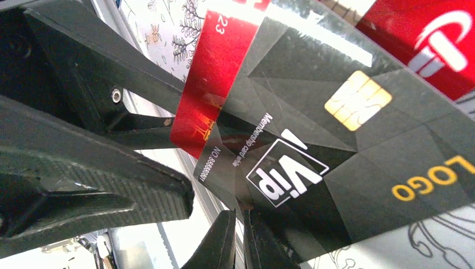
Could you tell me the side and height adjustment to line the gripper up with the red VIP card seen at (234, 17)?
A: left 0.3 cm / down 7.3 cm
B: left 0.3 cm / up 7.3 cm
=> B
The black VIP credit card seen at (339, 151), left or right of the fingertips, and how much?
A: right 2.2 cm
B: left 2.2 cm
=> A
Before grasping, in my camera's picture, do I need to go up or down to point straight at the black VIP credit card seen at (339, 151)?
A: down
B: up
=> B
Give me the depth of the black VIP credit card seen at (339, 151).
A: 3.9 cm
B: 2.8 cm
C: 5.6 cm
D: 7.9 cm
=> C
